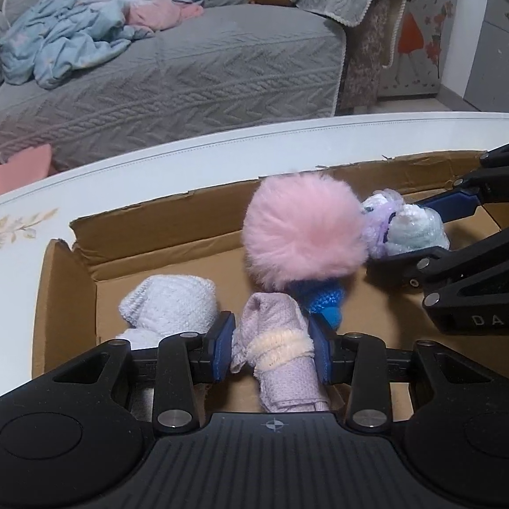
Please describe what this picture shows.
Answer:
Black gripper jaws with blue pads are positioned over an open cardboard box holding a fluffy pom-pom and several small fabric items, with a grey sofa in the background.
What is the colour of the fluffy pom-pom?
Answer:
Pink
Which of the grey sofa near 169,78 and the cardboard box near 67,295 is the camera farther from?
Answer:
The grey sofa is deeper.
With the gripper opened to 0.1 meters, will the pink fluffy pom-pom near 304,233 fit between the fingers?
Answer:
yes
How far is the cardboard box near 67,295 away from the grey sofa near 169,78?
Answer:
Around 0.829 meters.
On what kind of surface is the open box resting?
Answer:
A white tabletop
